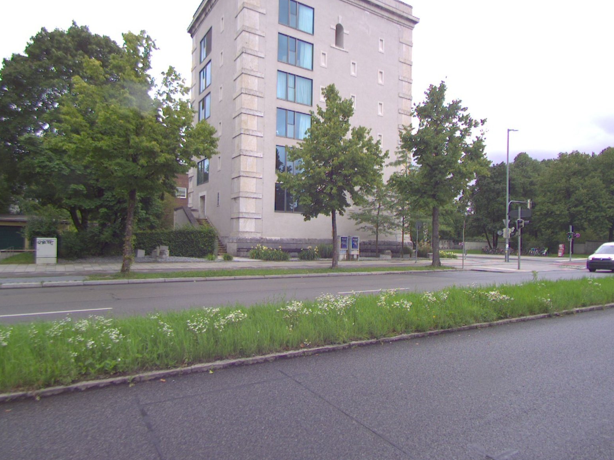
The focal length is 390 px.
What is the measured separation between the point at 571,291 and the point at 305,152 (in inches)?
464

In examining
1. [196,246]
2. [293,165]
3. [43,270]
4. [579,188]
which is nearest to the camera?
[43,270]

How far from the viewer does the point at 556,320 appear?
7.20 metres

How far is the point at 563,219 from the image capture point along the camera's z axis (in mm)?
56205

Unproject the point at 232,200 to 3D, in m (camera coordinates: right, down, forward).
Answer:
(-5.69, -2.15, 29.15)

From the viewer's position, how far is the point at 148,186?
1445 cm

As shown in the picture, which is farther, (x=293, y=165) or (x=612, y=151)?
(x=612, y=151)

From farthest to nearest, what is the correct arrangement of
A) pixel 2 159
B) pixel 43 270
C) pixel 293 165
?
pixel 2 159
pixel 293 165
pixel 43 270

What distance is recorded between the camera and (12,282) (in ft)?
38.3

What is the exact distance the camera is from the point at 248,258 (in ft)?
75.3

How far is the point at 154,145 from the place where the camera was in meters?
12.6

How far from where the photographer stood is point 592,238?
6105 centimetres

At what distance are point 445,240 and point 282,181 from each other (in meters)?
64.6

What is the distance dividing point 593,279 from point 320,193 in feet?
38.5

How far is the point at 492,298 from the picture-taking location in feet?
24.1

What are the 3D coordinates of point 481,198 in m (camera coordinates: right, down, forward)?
(26.73, -4.60, 61.48)

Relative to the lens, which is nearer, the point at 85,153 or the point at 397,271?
the point at 85,153

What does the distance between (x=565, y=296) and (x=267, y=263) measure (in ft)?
46.0

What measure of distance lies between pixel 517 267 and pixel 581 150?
4462 cm

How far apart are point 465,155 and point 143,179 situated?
63.0 ft

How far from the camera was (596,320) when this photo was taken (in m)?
7.40

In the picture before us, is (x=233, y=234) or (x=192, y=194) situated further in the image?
(x=192, y=194)

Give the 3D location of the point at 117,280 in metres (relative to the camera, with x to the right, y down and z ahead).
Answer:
(-6.76, 1.74, 13.46)
